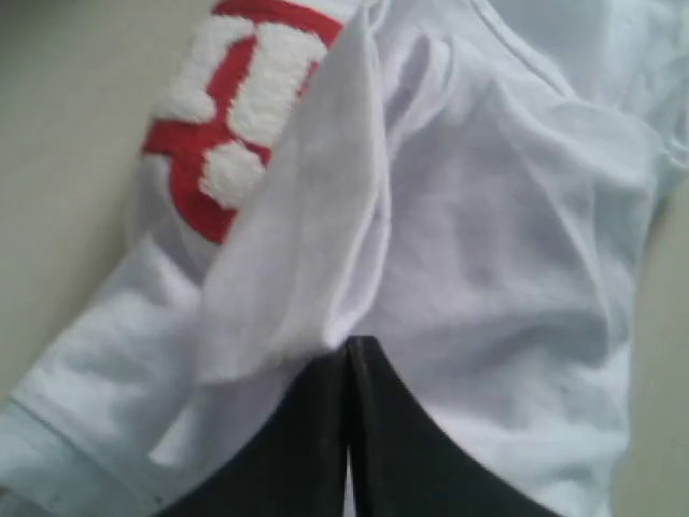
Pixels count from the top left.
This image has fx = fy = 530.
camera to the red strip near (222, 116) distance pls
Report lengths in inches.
roughly 6.2 inches

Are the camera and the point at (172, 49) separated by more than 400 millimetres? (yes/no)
no

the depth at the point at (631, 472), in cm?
roughly 17.3 centimetres

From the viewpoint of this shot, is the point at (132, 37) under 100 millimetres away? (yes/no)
no

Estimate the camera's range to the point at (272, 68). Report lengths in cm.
roughly 16.5 centimetres

